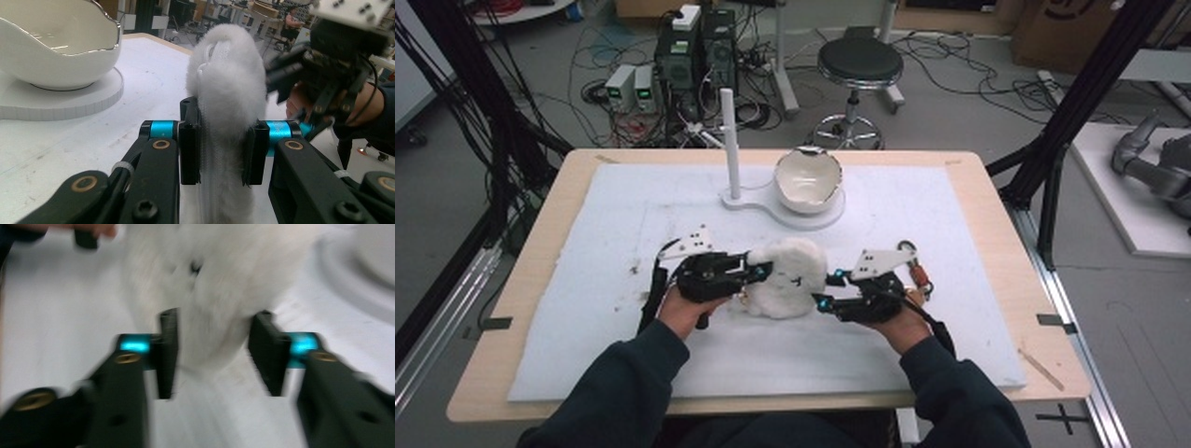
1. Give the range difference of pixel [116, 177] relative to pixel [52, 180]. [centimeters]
Close to -9.5 cm.
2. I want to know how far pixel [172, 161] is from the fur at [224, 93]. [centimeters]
Just about 3.9 cm.
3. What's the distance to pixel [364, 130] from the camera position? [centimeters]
It's 25.8 cm away.
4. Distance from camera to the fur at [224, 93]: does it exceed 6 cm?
Yes
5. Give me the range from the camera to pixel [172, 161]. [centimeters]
Estimated at 6.5 cm.
